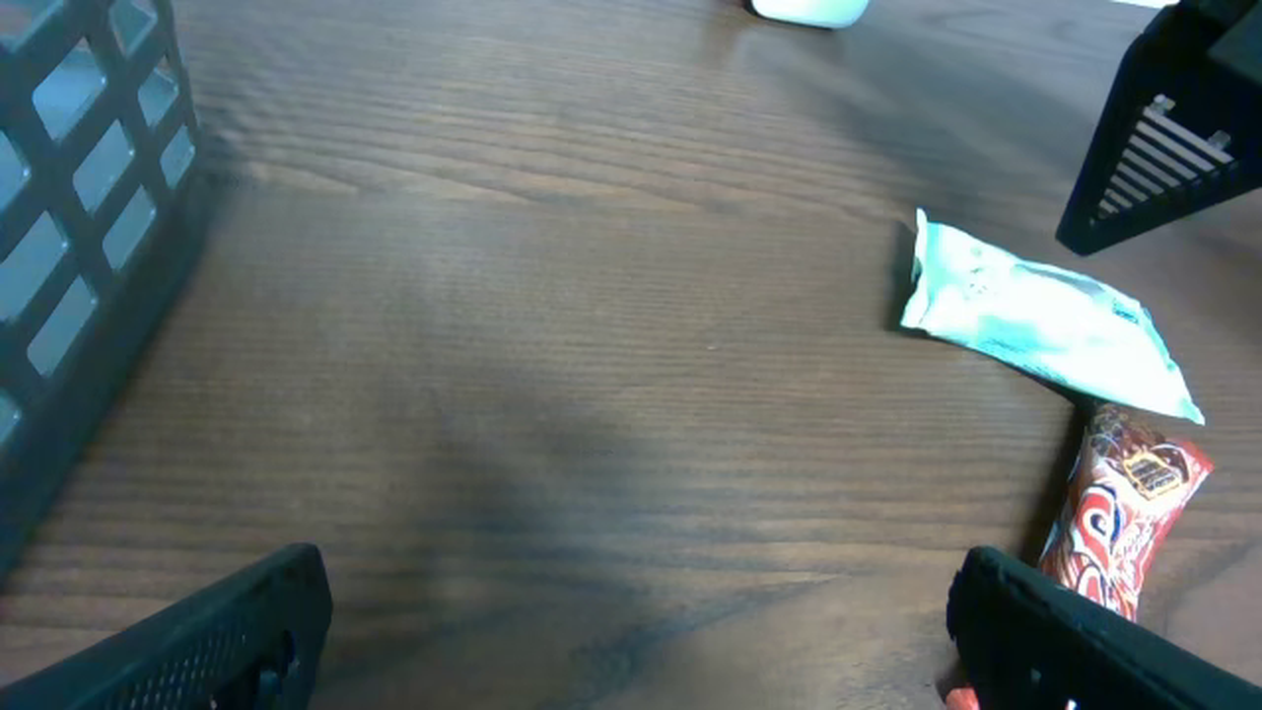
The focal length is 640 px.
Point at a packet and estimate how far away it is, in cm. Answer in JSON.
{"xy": [1018, 308], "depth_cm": 29.8}
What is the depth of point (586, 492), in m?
0.220
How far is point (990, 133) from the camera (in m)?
0.421
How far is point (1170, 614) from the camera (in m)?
0.237
